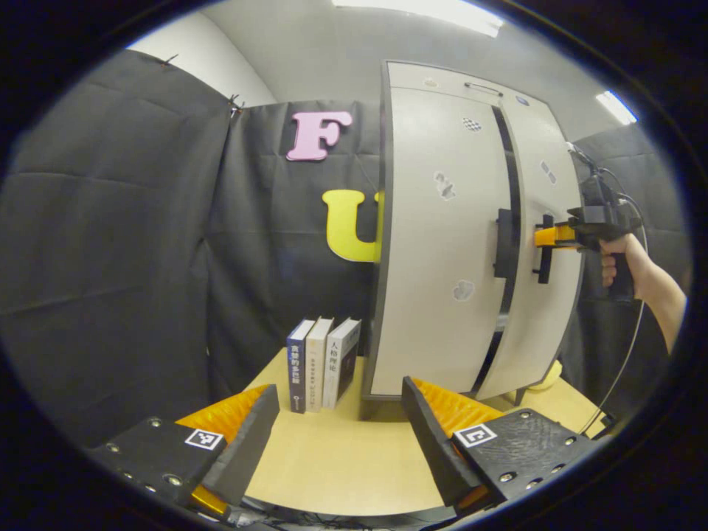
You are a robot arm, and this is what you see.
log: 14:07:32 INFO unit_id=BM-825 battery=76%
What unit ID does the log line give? The unit ID in the log line is BM-825.
Give the depth of the pale double-door shoe cabinet at (441, 147) relative to the camera. Report lengths in mm. 420 millimetres.
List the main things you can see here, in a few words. Cabinet, books, letters, table, grippers, a hand, black cloth
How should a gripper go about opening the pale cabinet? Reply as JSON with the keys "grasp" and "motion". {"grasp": "close the jaws around one of the dark door handles", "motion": "pull gently outward, letting the door swing on its hinge"}
What distance is there between the pale double-door shoe cabinet at (441, 147) and the point at (335, 106), in mm? 888 millimetres.
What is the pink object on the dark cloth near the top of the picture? A letter F
